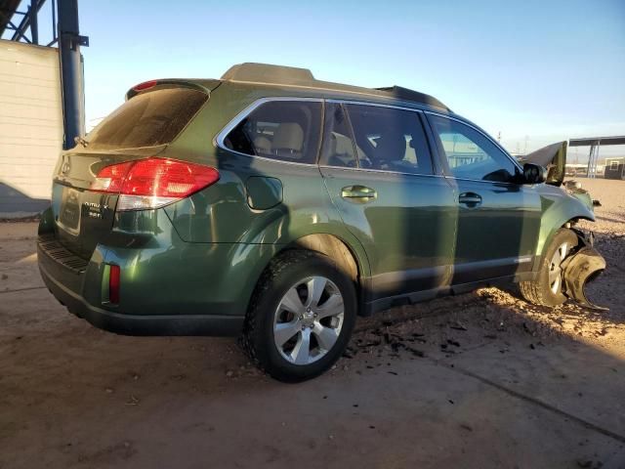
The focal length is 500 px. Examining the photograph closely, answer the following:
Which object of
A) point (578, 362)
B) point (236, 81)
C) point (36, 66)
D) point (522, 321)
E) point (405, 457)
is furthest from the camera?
point (36, 66)

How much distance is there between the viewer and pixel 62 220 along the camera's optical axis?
10.3ft

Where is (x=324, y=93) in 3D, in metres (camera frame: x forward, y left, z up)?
(3.26, -0.08, 0.93)

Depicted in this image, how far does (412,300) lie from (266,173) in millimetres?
1542

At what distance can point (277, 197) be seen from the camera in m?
2.82

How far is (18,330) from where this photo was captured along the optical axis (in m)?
3.79

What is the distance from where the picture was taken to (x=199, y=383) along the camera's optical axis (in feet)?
10.1

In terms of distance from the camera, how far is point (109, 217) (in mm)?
2566

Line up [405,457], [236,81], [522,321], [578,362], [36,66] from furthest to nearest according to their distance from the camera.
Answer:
[36,66] → [522,321] → [578,362] → [236,81] → [405,457]

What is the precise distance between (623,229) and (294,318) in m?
10.7

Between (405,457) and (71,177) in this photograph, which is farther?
(71,177)

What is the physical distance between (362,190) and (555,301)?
9.52 feet

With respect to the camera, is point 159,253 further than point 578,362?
No

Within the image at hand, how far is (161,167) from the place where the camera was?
2.51 metres

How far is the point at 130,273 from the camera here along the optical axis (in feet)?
8.05

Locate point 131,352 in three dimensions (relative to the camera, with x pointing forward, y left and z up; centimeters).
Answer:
(352, 128, -83)

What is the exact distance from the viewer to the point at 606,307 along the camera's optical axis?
16.8 feet

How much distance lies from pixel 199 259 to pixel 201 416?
0.85 metres

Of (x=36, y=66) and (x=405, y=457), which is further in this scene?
(x=36, y=66)

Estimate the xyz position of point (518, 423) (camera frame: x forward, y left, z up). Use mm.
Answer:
(2693, -1115, -1025)

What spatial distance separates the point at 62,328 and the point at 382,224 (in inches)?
103

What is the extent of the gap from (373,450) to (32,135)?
10454 millimetres

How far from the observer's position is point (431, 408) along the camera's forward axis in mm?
2838
